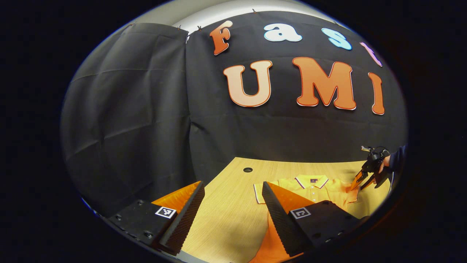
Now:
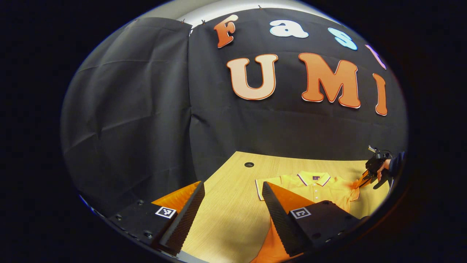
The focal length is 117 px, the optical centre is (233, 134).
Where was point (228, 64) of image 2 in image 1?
[225, 72]
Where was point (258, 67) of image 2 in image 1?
[253, 74]
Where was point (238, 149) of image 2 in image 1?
[237, 155]
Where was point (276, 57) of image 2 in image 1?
[270, 63]
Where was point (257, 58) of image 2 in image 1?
[252, 65]
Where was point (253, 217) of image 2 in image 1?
[251, 219]
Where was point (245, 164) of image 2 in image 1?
[244, 169]
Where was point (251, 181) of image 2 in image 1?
[250, 185]
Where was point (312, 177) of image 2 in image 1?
[310, 180]
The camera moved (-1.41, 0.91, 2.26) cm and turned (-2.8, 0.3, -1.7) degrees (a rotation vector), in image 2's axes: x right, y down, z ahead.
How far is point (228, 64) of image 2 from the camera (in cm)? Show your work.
In image 1: (225, 72)
Lens distortion: too large to triangulate
Estimated depth ≈ 64.3 cm
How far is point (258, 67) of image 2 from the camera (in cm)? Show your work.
In image 1: (253, 74)
Lens distortion: too large to triangulate
Estimated depth ≈ 57.4 cm
